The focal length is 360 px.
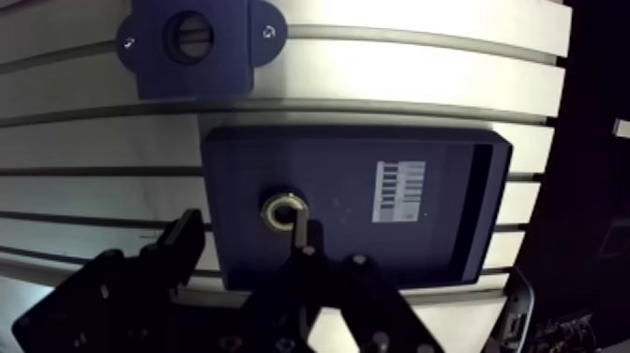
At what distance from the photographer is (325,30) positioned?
220mm

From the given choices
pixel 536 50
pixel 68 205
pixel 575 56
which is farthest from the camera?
pixel 575 56

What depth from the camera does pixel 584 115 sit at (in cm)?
120.1

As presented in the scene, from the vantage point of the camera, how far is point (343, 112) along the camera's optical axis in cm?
24.3

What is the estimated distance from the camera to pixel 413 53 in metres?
0.220

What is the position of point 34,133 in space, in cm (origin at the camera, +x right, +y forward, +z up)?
(-24.2, 24.3, 4.6)

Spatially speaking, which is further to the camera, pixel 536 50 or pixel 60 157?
pixel 60 157

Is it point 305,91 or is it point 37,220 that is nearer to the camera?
point 305,91

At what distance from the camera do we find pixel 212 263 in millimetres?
300

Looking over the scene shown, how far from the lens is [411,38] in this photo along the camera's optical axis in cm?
22.2

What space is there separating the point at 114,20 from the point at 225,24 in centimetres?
9.3

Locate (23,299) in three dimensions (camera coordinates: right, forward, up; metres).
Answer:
(-0.354, 0.321, -0.140)

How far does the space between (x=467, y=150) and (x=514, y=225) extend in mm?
103

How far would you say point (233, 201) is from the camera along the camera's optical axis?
261 mm

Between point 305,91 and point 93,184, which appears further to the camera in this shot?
point 93,184

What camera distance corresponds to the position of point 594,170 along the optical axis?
1316 millimetres

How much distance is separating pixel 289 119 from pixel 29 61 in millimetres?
229

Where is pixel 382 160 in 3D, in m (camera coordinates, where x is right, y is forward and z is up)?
(0.050, 0.248, 0.018)

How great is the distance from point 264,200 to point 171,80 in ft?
0.360

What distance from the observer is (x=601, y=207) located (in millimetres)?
1407

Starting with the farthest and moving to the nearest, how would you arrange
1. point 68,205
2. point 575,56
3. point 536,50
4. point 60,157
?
point 575,56, point 68,205, point 60,157, point 536,50

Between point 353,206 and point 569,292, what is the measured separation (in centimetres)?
213.3

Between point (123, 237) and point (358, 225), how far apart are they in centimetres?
20.5
